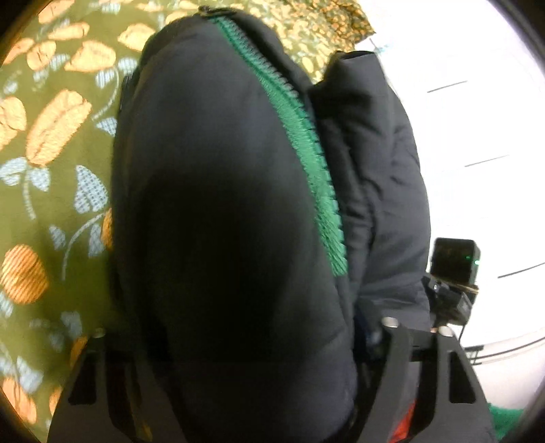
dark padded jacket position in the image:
(x=221, y=191)
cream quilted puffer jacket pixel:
Can't see any cream quilted puffer jacket.
